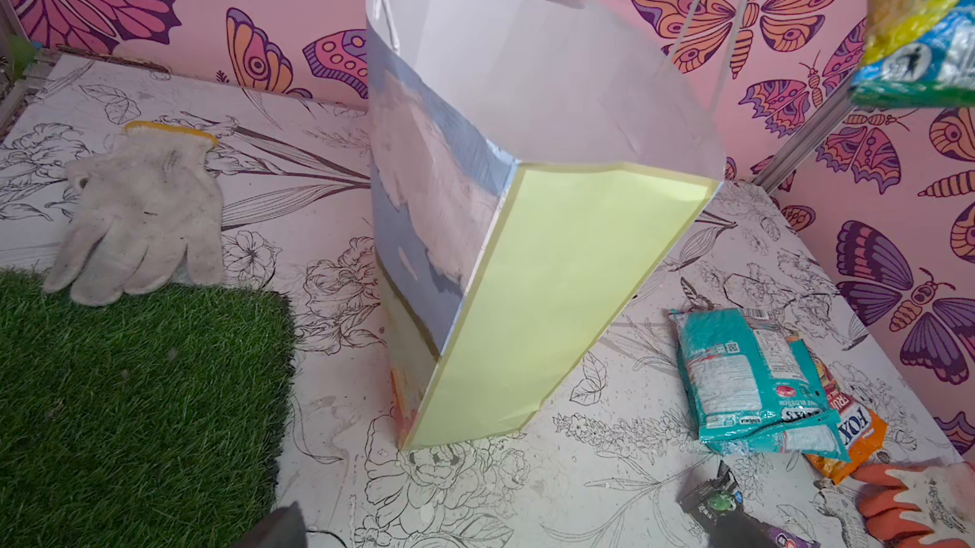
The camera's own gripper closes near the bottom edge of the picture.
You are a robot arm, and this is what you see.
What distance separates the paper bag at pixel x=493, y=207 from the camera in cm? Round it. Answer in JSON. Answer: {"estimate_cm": 18}
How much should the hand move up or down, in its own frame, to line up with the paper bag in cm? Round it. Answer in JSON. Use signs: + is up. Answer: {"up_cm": 4}
